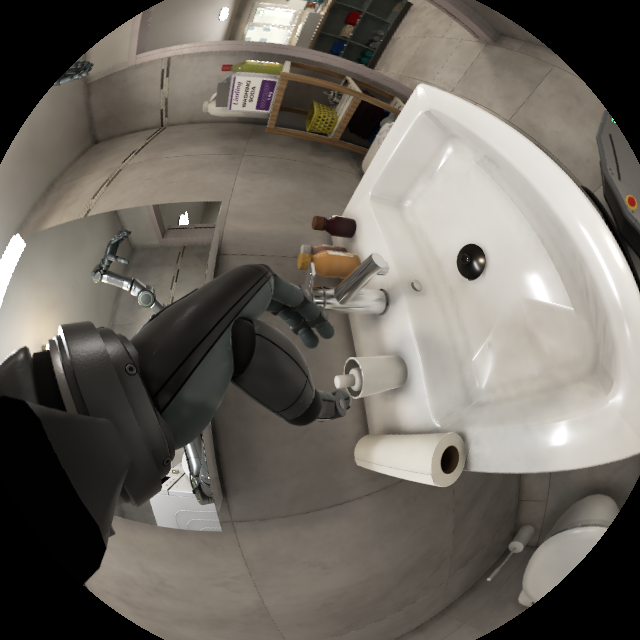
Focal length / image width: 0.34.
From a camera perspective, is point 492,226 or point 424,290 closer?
point 492,226

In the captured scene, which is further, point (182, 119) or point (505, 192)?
point (182, 119)

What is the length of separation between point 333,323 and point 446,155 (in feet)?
1.52

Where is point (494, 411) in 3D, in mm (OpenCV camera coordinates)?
(238, 125, 205)

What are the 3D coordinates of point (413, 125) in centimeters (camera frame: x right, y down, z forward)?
(17.5, -36.3, 25.5)

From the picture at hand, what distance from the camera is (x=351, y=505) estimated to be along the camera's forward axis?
1.139 feet

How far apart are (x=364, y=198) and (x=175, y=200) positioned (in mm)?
591

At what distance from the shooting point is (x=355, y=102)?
1.920 ft

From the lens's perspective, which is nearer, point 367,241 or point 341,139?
point 367,241

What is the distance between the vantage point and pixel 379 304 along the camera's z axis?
37.2 cm

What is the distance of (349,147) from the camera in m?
0.86

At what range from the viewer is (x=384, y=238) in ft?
1.28

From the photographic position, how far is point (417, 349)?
311 mm

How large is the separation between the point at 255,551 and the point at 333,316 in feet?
1.94

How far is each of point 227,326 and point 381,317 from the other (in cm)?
35.8

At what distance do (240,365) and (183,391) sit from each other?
3.1cm

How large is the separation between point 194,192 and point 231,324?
745 millimetres

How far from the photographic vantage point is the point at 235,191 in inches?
23.61

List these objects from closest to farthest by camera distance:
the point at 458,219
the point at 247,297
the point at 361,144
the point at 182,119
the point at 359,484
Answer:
the point at 247,297 < the point at 458,219 < the point at 359,484 < the point at 182,119 < the point at 361,144

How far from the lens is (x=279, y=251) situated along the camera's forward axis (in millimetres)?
550

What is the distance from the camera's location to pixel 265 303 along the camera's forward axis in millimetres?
118

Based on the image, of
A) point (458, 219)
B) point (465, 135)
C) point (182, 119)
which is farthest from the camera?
point (182, 119)

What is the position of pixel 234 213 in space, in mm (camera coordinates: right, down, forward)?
(-259, -322, 559)
